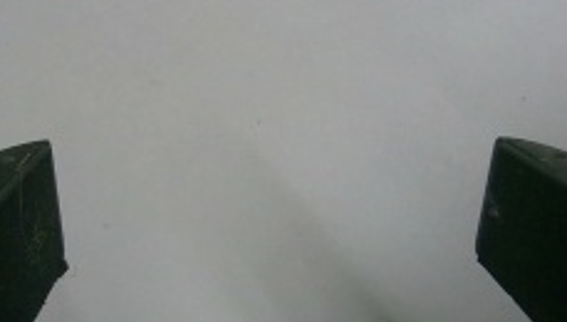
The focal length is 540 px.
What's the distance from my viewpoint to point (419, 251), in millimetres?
155 mm.
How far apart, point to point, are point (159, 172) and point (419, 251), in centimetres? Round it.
9 cm.
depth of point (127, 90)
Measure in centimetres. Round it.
20 cm.
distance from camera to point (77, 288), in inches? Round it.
6 in.
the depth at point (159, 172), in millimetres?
181 mm.
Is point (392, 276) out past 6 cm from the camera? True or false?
True.
